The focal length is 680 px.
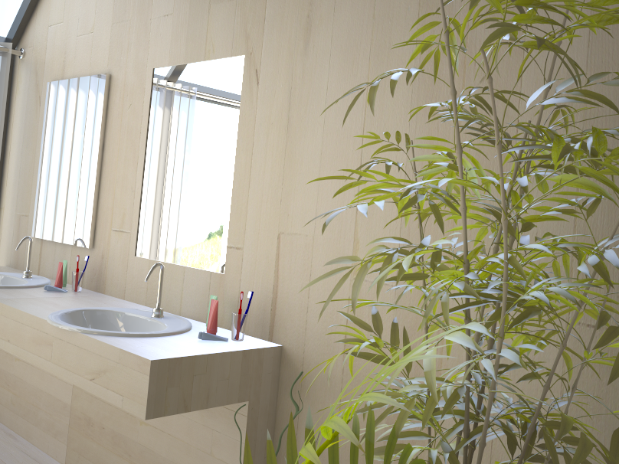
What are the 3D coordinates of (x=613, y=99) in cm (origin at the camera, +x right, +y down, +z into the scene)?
(75, -33, 163)

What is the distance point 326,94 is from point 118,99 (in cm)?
141

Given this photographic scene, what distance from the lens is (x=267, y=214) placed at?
2.51m

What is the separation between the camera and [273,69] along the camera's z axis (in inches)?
99.3

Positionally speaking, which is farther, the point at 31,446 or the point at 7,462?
the point at 31,446

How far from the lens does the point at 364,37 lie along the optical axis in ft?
7.26

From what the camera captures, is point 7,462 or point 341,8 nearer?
point 341,8

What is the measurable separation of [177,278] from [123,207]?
0.55 meters

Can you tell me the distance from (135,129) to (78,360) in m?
1.23

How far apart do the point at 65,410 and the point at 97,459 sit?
346 mm

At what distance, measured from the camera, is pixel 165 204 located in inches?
117

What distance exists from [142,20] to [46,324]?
1500 millimetres

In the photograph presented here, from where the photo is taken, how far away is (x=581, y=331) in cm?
167

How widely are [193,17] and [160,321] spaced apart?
4.25 ft

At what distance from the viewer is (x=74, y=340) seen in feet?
7.78

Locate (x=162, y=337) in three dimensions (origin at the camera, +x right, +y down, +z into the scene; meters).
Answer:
(-0.51, 0.36, 2.39)

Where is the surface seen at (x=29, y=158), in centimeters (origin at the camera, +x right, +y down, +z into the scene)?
(-162, -43, 397)

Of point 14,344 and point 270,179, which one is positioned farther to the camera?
point 14,344

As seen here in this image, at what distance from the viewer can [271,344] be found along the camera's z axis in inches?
95.6

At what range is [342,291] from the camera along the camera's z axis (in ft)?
7.33

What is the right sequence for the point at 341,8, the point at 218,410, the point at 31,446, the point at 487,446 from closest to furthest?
the point at 487,446 → the point at 341,8 → the point at 218,410 → the point at 31,446

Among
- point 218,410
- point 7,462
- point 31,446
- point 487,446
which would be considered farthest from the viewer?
point 31,446

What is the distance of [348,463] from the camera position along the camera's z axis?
2187 mm
